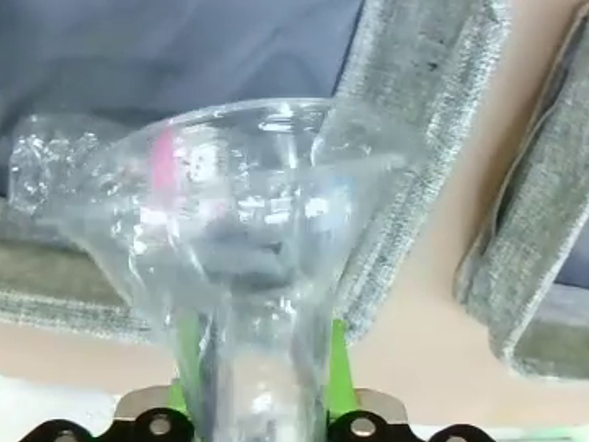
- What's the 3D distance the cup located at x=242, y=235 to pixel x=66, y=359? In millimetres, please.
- 287 millimetres
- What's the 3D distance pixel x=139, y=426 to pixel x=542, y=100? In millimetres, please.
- 304 millimetres
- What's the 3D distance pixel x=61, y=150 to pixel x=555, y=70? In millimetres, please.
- 274 millimetres
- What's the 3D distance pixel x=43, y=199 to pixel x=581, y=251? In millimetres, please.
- 355 millimetres
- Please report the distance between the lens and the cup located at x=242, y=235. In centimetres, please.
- 14.2 centimetres
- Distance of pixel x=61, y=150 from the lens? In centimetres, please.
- 25.6 centimetres
